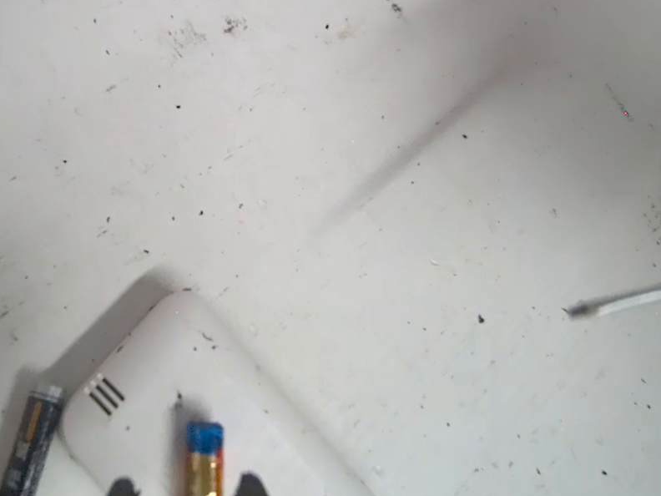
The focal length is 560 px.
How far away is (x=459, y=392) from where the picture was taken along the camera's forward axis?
0.23 metres

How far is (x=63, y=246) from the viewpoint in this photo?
162 millimetres

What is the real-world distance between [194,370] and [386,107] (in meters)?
0.14

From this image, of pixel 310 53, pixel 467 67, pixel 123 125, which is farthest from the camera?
pixel 467 67

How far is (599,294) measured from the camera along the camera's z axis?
27.8cm

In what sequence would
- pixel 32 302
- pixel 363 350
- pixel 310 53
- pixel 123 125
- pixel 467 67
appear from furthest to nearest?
1. pixel 467 67
2. pixel 310 53
3. pixel 363 350
4. pixel 123 125
5. pixel 32 302

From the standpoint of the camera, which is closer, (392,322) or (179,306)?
(179,306)

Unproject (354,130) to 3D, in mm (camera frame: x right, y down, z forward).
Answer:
(8, -44, 232)

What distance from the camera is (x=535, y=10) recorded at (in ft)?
1.02

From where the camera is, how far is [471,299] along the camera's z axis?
0.792ft

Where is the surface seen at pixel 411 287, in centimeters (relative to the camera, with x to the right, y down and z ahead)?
(2.7, 1.3, 22.8)

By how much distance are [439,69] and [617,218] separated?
0.341 feet

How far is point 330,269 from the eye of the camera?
0.21 m

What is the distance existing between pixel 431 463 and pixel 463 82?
15.1 cm

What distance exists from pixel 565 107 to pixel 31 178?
0.25m

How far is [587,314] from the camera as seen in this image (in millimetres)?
271

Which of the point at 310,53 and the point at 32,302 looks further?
the point at 310,53

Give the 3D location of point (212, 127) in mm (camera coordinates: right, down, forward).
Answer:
(-43, -41, 199)

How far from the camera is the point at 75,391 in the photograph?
0.511 ft

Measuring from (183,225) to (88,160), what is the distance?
0.04 m

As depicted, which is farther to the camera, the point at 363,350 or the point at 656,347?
the point at 656,347

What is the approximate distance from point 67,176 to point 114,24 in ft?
0.19

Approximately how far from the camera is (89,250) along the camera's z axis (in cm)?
16.6
